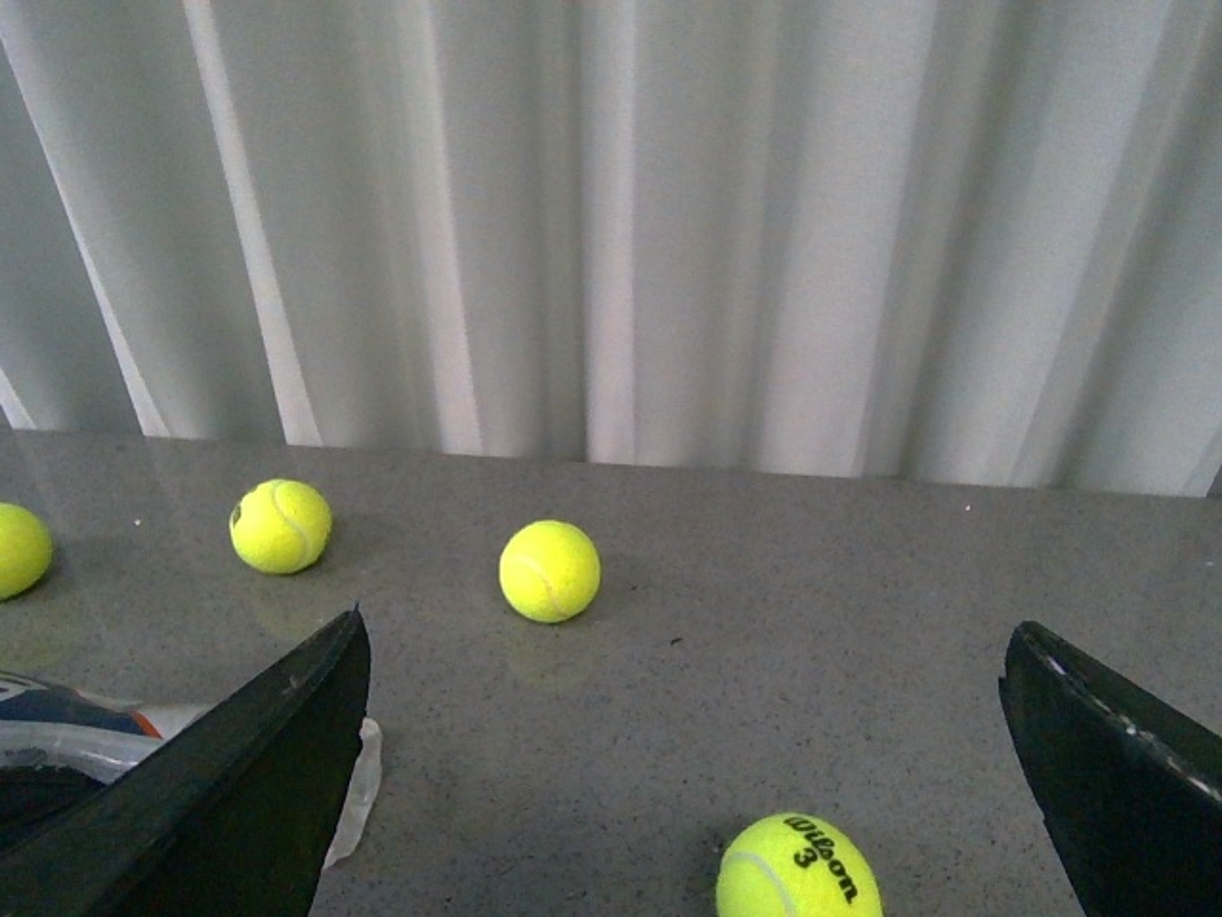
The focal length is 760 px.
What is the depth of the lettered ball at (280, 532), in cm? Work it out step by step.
Actual size ≈ 6.7 cm
Opposite edges: (280, 480), (280, 574)
Size in pixels = 574 − 480 = 94 px
Depth = focal length × actual size ÷ size in pixels = 760 × 6.7 ÷ 94 = 54.2 cm
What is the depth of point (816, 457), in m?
0.700
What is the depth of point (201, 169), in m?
0.636
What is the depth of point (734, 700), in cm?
46.2
